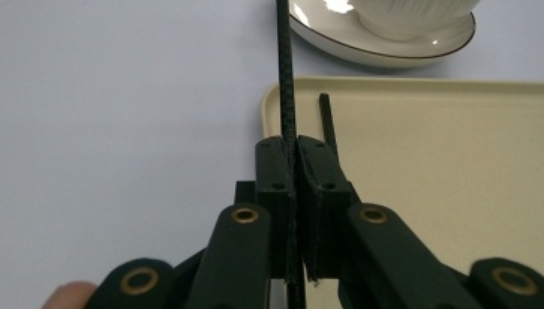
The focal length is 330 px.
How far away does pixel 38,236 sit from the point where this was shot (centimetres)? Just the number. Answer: 15.3
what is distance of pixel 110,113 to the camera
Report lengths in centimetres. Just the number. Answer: 20.5
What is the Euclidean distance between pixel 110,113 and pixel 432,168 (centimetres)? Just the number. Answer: 21.0
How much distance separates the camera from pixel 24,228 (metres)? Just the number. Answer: 0.154
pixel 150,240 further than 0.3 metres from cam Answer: no
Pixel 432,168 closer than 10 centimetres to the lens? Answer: no
